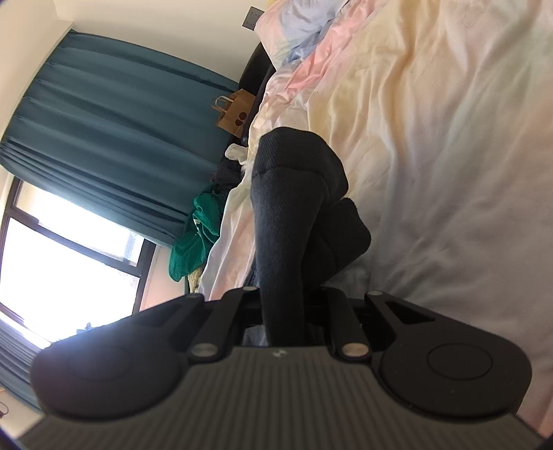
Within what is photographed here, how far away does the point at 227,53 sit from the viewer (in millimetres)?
1520

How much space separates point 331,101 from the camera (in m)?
0.363

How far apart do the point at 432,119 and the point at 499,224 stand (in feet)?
0.379

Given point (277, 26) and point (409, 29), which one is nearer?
point (409, 29)

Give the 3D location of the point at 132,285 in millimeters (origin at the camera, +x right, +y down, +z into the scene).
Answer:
(-1122, 526, 1649)

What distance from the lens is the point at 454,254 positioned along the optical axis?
13.2cm

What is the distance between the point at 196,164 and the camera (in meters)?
1.654

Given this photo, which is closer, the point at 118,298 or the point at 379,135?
the point at 379,135

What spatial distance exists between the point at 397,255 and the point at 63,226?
2.134 meters

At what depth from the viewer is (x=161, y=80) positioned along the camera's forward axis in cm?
160.0

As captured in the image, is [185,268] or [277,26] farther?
[185,268]

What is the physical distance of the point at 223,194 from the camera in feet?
4.291

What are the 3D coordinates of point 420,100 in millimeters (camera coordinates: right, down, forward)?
(130, -106, 198)

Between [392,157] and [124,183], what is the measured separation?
169.9 cm

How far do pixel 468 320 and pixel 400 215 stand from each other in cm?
10.2

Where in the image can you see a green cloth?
(196, 228)

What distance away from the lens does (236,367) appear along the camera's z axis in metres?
0.051

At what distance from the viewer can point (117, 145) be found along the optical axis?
1462 mm
